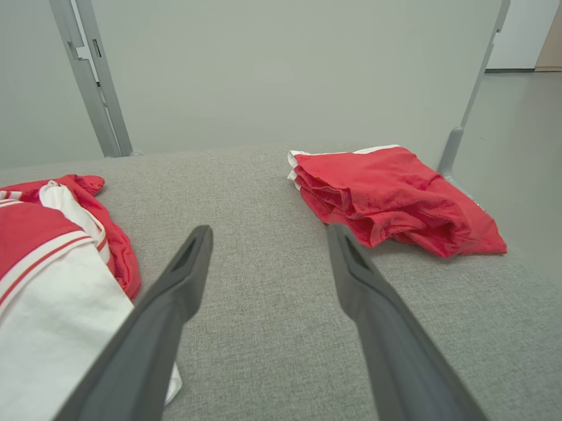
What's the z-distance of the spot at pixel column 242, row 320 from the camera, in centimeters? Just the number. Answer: 20.0
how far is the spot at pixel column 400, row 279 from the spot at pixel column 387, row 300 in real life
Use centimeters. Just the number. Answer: 18.0
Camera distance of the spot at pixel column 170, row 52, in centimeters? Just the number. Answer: 62.2
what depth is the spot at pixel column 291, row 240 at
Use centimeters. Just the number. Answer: 26.6
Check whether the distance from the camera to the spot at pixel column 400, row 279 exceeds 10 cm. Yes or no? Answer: yes
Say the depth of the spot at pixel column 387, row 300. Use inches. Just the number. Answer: 3.0
